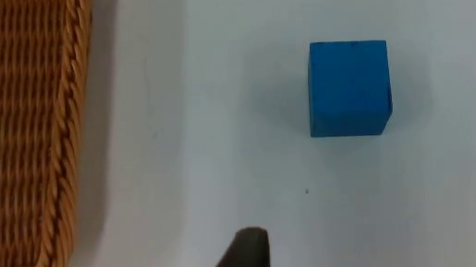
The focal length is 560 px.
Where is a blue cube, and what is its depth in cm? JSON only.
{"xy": [349, 89], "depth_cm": 34.8}
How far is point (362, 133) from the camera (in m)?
0.39
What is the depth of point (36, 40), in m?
0.40
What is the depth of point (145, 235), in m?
0.37
